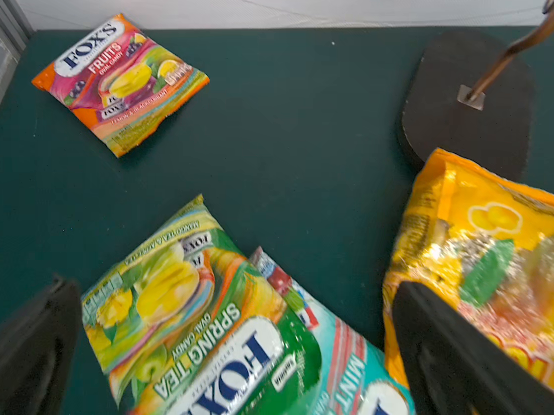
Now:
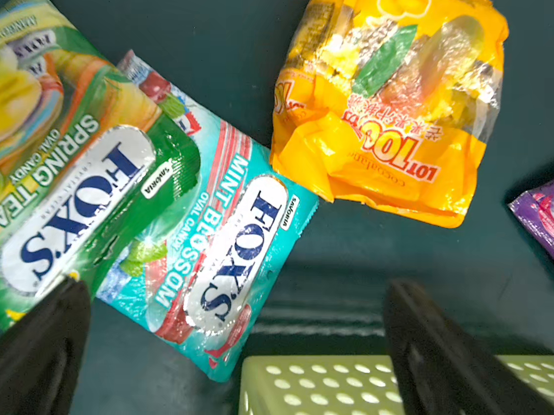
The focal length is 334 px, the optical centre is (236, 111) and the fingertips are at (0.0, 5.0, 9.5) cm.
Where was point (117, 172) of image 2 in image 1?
[253, 360]
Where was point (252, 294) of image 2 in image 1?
out of view
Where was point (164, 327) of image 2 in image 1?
out of view
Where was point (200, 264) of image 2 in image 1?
out of view
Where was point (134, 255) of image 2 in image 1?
out of view
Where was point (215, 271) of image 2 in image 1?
out of view
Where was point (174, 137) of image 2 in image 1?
[298, 330]
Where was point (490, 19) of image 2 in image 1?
out of view
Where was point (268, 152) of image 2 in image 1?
[383, 356]
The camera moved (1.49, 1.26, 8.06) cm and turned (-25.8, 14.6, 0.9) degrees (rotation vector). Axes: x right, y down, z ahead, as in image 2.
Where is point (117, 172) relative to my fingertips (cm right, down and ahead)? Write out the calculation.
Same point in image 1: (253, 360)
Lens distortion: small
Corrected for the turn = (253, 360) rotated by (25.8, -14.6, -0.9) degrees = (173, 177)
Shift in x = 173 − 117 = 56 px
Pixels from centre = 173 − 236 = -63 px
Depth = (focal length × move right − pixels from centre × move ahead) / shift = (334 × 1.49 − (-63) × 8.06) / 56 = (497.66 − (-507.78)) / 56 = 1005.44 / 56 = 18.0 cm
Right of the camera ≈ -6.4 cm
Down from the camera ≈ 3.1 cm
From the fingertips = (right, down, depth) − fingertips = (-6.4, 3.1, 18.0) − (0.0, 5.0, 9.5) = (-6.4, -1.9, 8.5) cm
Is that point where the fingertips would close? no
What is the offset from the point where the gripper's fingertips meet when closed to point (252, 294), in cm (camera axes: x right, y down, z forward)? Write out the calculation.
Same point in image 1: out of view, so can't triangulate
Estimated depth ≈ 21.6 cm
Right of the camera ≈ 1.0 cm
Down from the camera ≈ 11.1 cm
From the fingertips = (right, down, depth) − fingertips = (1.0, 11.1, 21.6) − (0.0, 5.0, 9.5) = (1.0, 6.1, 12.1) cm
Is that point where the fingertips would close? no
